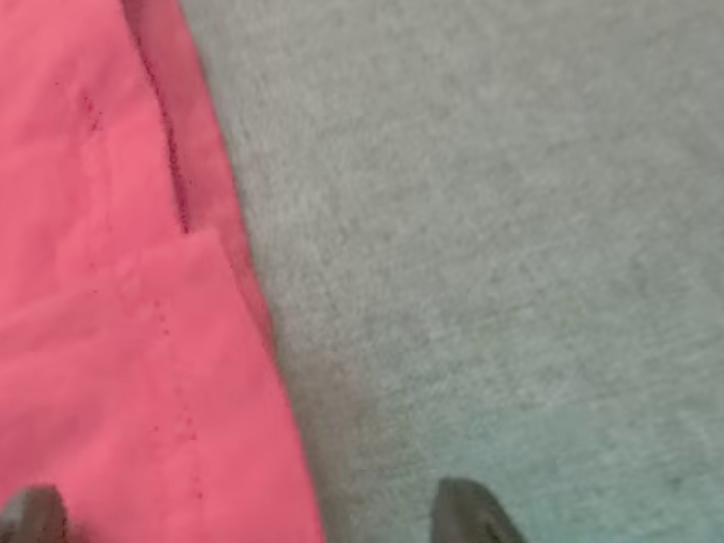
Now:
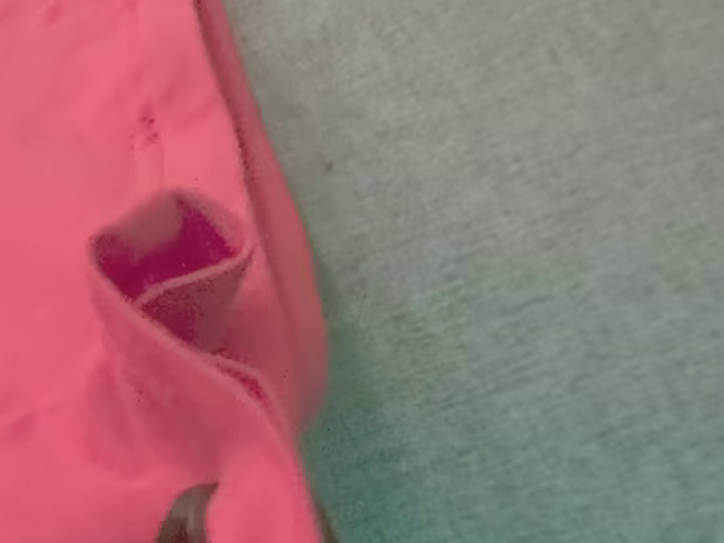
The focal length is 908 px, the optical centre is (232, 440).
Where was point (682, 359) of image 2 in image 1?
out of view
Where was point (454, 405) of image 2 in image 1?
out of view
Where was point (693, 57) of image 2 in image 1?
out of view
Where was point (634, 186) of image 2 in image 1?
out of view
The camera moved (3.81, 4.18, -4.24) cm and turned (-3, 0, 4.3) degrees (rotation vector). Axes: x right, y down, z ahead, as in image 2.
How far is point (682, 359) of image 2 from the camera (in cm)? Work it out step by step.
In image 1: out of view, so can't triangulate
Depth by eye ≈ 12.9 cm
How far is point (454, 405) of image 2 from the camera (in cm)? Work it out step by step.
In image 1: out of view, so can't triangulate
Depth by eye ≈ 13.4 cm
